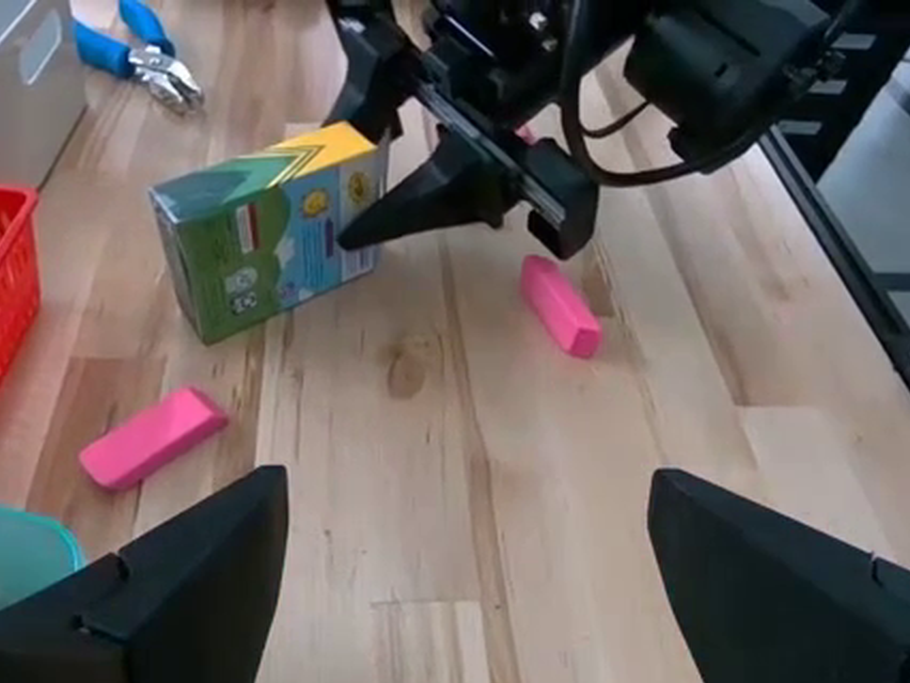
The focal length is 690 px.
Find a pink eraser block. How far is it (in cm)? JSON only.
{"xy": [157, 436], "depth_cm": 27.5}
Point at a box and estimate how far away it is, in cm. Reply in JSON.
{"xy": [253, 214], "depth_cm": 28.6}
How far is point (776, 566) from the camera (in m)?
0.075
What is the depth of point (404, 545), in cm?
27.0
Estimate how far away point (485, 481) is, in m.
0.290
